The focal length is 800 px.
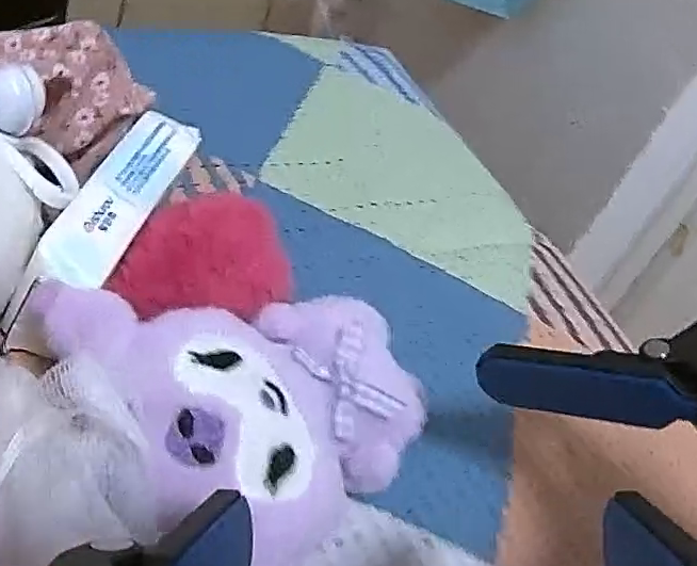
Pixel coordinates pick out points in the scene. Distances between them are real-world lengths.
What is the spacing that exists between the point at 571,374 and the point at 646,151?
653 mm

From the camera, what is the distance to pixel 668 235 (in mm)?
909

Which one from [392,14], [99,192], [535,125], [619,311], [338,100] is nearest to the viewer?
[99,192]

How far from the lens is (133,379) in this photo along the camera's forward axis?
19.4 centimetres

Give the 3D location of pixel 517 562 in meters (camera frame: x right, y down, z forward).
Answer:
(0.053, 0.089, 0.238)

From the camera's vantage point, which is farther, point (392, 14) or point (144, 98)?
point (392, 14)

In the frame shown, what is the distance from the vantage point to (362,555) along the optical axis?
22.2cm

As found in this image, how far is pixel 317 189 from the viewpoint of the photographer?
33.5 cm

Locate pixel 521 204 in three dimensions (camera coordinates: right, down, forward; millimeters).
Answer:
(208, -97, 944)

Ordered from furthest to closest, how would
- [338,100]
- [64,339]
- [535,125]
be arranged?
[535,125] → [338,100] → [64,339]

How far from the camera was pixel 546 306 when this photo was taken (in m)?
0.337

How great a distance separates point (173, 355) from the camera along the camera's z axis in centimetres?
20.2

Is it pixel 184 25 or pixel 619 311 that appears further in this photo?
pixel 184 25

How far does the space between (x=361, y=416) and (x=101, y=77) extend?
0.137 meters

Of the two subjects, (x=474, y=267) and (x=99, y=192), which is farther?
(x=474, y=267)

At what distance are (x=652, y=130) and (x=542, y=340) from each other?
53.8 cm

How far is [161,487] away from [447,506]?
0.100 metres

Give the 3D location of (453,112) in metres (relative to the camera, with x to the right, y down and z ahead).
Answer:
(0.137, -0.228, 1.036)

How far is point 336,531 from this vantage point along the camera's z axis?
22.5 centimetres

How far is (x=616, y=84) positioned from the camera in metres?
0.798

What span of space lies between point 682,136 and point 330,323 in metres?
0.669

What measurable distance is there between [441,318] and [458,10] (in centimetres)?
79.7

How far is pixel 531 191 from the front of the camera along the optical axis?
0.929 meters
